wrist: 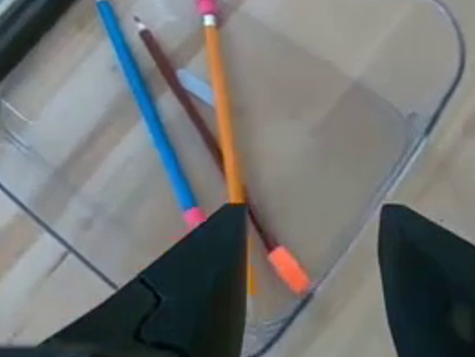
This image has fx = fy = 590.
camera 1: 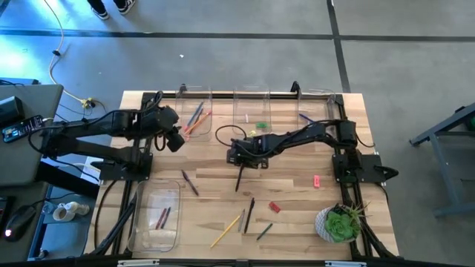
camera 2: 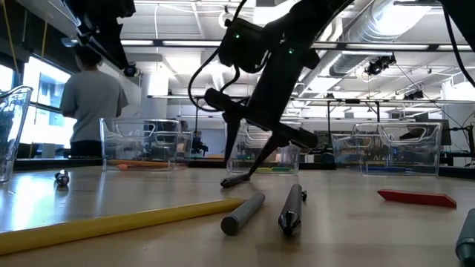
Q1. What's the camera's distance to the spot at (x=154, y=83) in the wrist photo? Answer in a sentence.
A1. The spot at (x=154, y=83) in the wrist photo has a depth from the camera of 14.3 inches.

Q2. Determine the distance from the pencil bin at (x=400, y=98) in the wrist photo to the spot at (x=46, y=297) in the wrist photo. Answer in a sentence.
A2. The 3D distance between the pencil bin at (x=400, y=98) in the wrist photo and the spot at (x=46, y=297) in the wrist photo comes to 9.0 inches.

